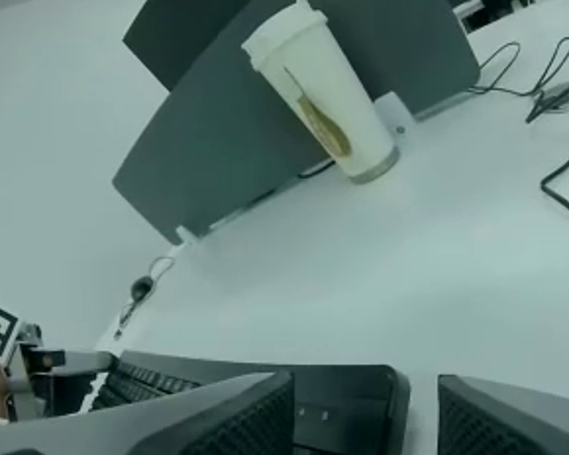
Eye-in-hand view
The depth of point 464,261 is 143 mm.
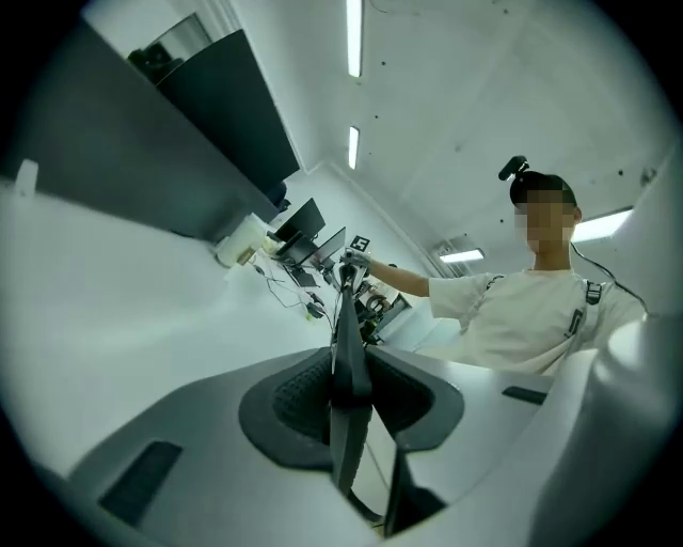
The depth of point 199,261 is 360 mm.
